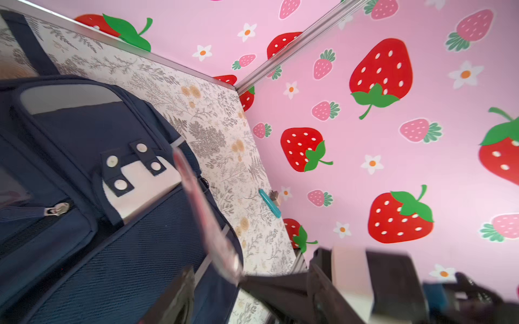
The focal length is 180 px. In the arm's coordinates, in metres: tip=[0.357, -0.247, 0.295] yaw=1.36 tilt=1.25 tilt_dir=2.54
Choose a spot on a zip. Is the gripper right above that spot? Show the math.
Zip: pixel (53, 213)
Where the gripper would land: (122, 289)
Gap right in the image ≈ -0.079 m
Gap up in the image ≈ 0.060 m
Image right, in the arm's axes = (cos(yaw), sin(yaw)) = (cos(1.36), sin(1.36)) = (0.209, 0.978)
Image up, in the arm's axes = (-sin(yaw), cos(yaw)) = (-0.978, 0.209)
Move = gap right × image right + gap up × image up = -0.079 × (0.209, 0.978) + 0.060 × (-0.978, 0.209) = (-0.075, -0.065) m
New position = tip + move = (0.357, -0.247) + (-0.075, -0.065) = (0.282, -0.312) m
Length of the move = √((-0.075)² + (-0.065)²) = 0.099 m
Lined up (within 0.02 m)? 0.099 ≥ 0.02, so no
